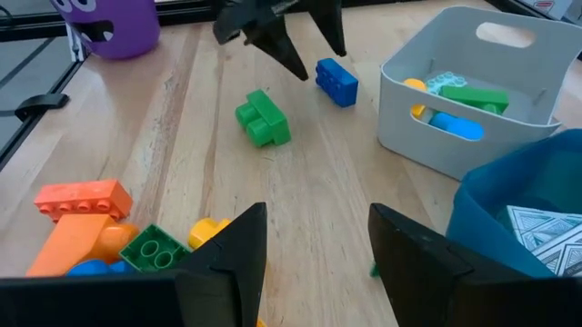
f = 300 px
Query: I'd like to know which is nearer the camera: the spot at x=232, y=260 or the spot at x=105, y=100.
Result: The spot at x=232, y=260.
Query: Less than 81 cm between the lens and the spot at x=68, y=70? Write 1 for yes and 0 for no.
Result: 1
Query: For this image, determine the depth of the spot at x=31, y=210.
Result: 27.4 cm.
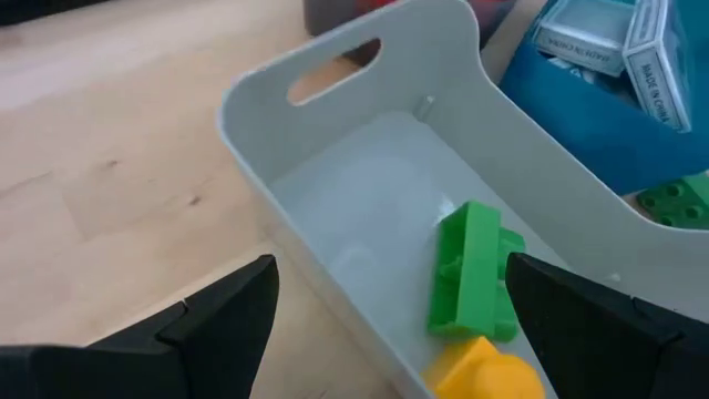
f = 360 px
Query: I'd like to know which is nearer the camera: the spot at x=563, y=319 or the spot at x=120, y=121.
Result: The spot at x=563, y=319.
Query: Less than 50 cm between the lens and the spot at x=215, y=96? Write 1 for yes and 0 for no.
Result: 1
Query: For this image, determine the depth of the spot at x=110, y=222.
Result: 18.6 cm.
